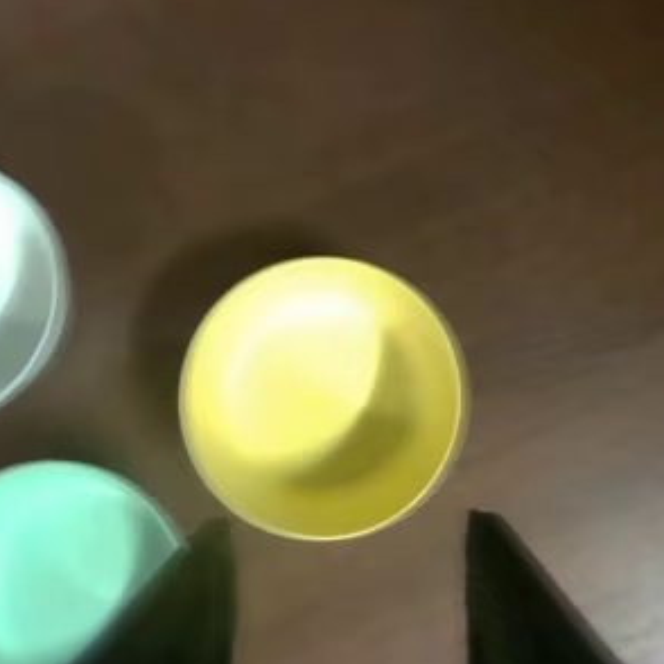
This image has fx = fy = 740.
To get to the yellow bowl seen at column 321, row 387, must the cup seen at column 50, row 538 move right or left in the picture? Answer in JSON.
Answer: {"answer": "right"}
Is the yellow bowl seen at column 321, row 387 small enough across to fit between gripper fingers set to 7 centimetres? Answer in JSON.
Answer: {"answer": false}
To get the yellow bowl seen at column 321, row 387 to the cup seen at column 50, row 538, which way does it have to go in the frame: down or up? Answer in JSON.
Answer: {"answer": "down"}
